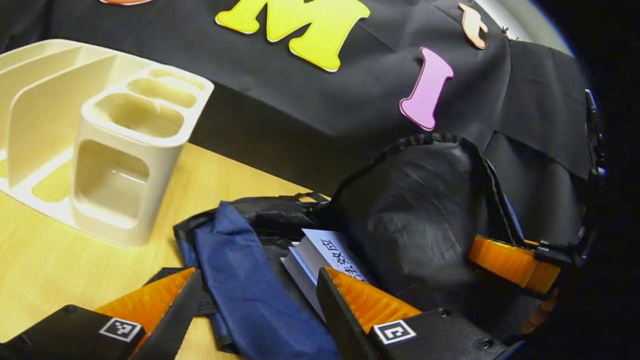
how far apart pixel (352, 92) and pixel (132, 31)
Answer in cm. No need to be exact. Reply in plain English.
60 cm or so.

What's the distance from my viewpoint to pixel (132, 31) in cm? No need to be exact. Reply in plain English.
It's roughly 31 cm from the lens.

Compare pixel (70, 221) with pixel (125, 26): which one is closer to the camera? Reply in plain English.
It looks like pixel (70, 221) is nearer.

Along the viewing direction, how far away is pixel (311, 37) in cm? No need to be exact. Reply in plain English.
That's 49 cm.

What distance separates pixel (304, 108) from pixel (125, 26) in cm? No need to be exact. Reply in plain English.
I get 54 cm.

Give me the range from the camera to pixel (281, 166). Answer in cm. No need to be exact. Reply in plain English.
About 61 cm.

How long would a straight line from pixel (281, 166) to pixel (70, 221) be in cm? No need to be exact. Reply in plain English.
Roughly 52 cm in a straight line.

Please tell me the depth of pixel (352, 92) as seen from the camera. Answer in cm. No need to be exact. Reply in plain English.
57 cm or so.

